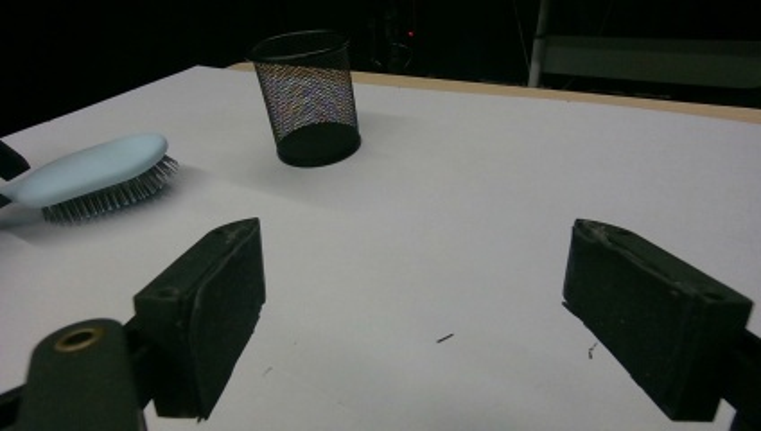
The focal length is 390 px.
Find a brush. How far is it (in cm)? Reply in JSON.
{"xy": [110, 175], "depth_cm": 30.1}
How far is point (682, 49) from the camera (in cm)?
135.0
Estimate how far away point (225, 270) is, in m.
0.07
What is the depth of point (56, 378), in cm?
4.9
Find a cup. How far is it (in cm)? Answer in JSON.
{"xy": [300, 60], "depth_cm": 29.7}
